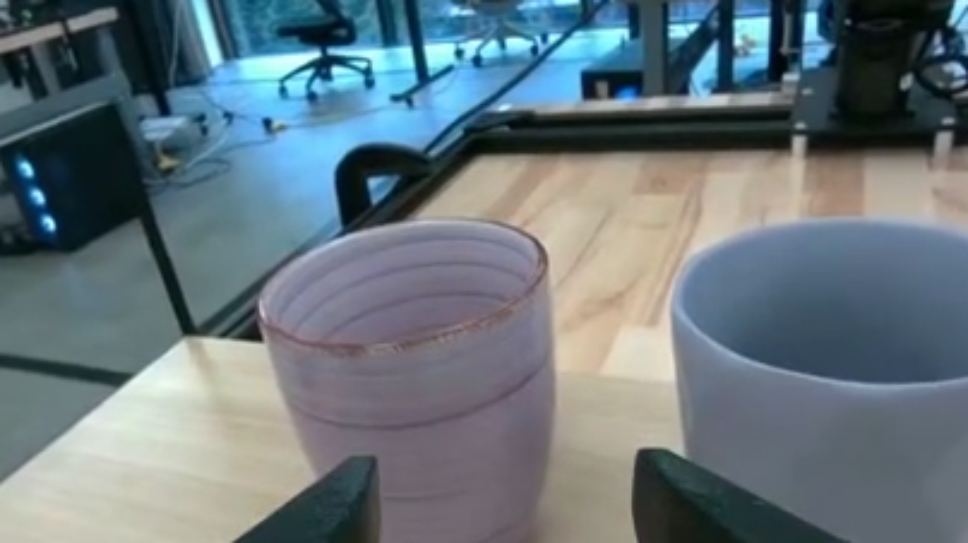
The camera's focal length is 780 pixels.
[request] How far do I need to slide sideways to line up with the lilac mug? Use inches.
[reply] Left: 0.6 inches.
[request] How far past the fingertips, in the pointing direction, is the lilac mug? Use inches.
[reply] ~3.6 inches.
